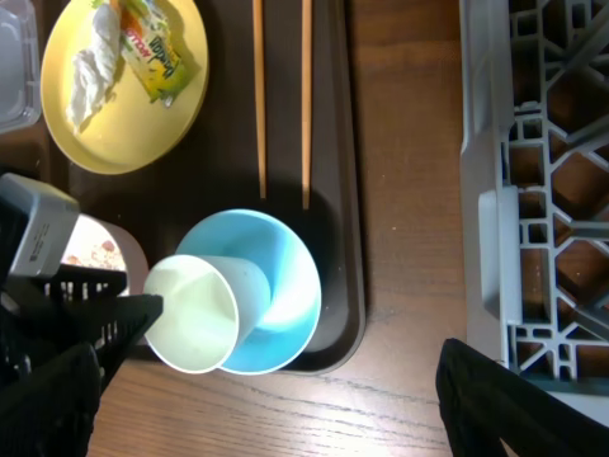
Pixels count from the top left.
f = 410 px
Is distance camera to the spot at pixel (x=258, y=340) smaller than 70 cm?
Yes

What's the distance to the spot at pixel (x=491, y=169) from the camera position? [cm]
21.5 cm or so.

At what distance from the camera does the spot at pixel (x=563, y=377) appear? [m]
About 0.283 m.

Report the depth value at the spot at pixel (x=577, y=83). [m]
The spot at pixel (x=577, y=83) sits about 0.278 m away.

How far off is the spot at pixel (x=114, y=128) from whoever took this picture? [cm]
37.3 cm or so.

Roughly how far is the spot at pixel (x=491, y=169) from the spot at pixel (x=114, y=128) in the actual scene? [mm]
322 mm or so.

